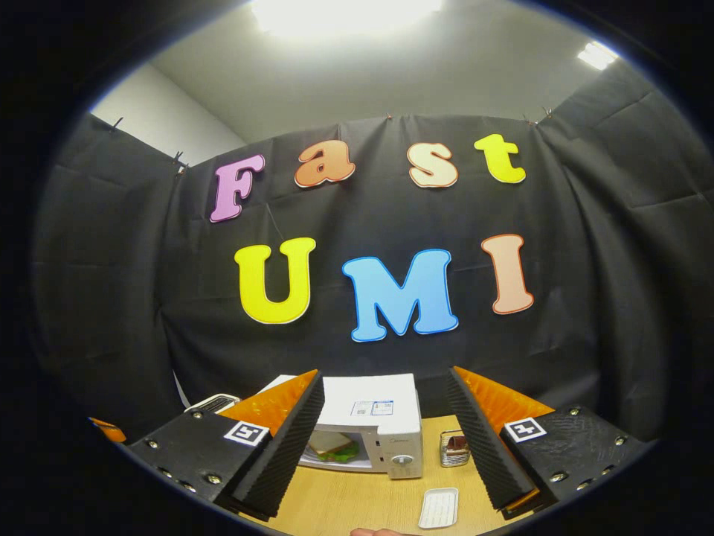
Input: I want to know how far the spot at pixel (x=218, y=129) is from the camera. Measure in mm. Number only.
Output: 1465
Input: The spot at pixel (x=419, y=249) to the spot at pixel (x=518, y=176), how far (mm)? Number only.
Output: 539
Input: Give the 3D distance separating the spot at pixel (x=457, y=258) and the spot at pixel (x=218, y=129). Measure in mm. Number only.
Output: 2182
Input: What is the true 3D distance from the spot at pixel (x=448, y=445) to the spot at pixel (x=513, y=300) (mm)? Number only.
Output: 556
